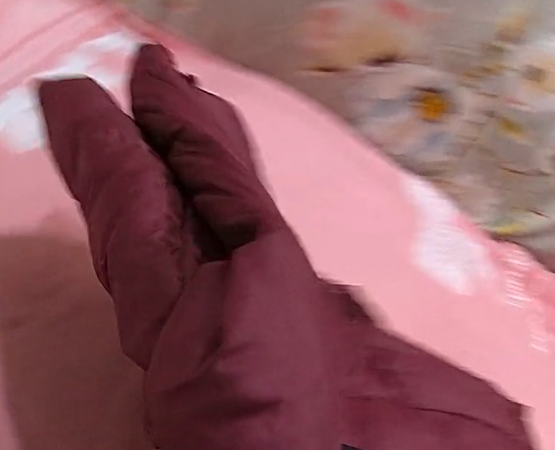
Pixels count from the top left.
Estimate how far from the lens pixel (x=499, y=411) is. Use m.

0.367 meters

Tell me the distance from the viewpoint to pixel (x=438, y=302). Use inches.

23.3 inches

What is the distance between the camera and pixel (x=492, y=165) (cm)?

81.5 centimeters

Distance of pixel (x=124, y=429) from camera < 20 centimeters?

no

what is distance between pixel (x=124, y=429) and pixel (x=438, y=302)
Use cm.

46.7 centimeters

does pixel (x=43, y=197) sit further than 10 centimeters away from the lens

yes

